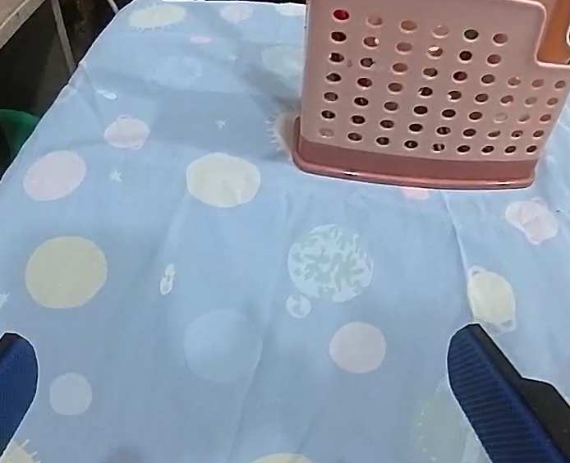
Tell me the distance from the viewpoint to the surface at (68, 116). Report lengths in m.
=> 0.371 m
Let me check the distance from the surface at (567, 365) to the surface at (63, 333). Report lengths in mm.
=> 290 mm
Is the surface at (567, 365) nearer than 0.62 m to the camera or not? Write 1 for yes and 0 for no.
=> 1
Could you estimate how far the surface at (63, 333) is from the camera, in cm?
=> 26.0 cm
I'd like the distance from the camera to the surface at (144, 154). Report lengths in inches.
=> 13.5 in
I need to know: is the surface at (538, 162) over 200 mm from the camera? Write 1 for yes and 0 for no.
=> 1
